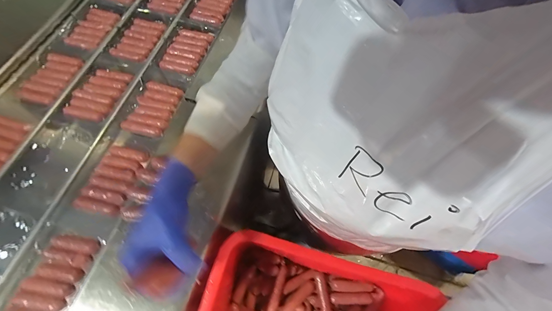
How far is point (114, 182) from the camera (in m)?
0.453
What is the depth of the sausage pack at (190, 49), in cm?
59.9
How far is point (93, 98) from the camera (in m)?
0.533
